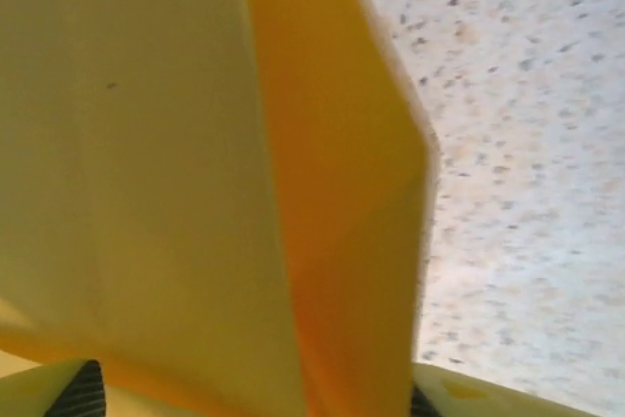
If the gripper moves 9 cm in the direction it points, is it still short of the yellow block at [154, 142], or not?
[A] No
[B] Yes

A

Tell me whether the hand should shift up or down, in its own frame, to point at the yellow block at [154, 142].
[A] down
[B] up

B

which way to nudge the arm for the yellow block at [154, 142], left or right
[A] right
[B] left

B

